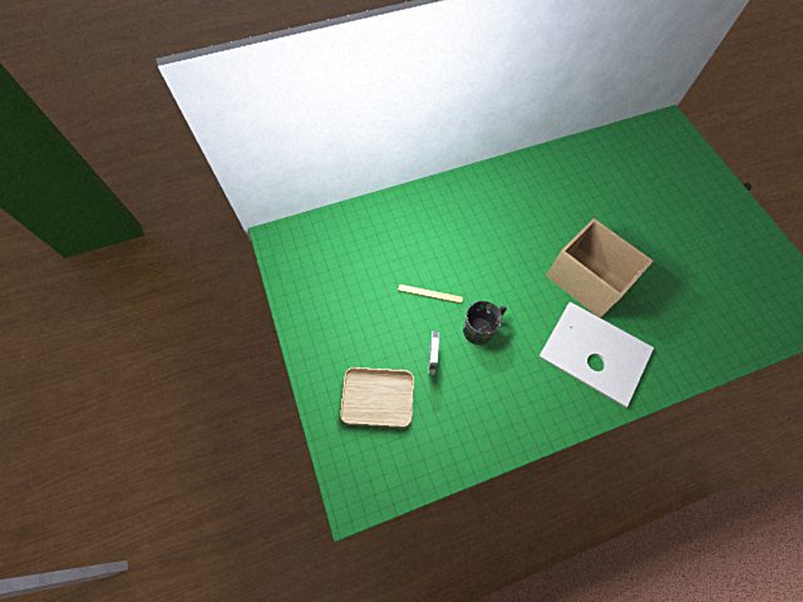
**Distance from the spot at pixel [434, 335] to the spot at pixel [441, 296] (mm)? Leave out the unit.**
159

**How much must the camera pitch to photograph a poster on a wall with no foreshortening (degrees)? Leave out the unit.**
65

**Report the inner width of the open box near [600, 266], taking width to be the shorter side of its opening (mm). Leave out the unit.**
117

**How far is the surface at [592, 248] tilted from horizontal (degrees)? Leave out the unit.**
89

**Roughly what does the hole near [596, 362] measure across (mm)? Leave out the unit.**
44

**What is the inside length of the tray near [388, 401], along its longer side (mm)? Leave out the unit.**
150

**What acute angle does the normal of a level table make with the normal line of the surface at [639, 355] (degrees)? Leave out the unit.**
0

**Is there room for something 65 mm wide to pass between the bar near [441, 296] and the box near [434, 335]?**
yes

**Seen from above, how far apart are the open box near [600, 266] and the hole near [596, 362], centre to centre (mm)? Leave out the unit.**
218

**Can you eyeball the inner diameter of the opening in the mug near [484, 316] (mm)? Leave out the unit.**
76

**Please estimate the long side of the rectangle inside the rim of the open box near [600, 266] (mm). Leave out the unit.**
151

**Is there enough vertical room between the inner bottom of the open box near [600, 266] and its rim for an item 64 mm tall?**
yes

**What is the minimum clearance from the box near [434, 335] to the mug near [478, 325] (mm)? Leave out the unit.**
69

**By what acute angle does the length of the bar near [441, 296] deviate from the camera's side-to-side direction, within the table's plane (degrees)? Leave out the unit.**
12

